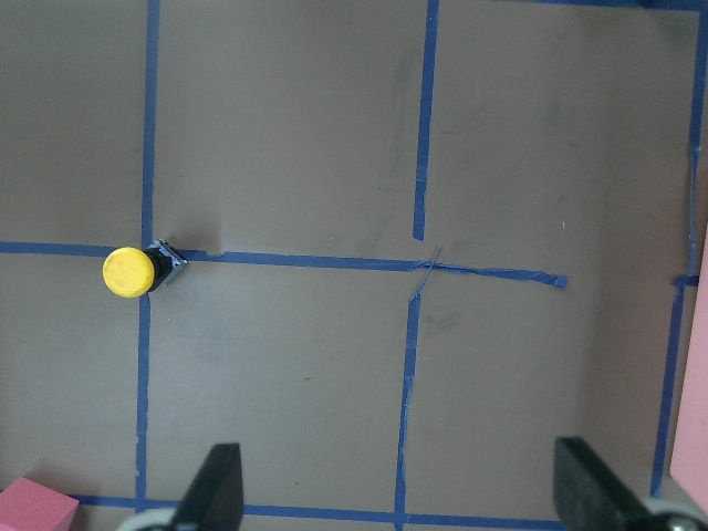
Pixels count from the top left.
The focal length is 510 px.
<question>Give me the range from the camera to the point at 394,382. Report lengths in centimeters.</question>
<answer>46.9</answer>
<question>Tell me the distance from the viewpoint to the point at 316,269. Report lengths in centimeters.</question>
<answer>45.9</answer>
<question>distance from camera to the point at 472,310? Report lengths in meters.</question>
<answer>0.461</answer>
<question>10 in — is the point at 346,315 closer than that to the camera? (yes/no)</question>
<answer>No</answer>
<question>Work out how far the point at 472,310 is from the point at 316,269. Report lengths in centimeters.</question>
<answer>14.5</answer>
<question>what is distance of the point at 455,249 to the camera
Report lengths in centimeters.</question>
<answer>45.6</answer>
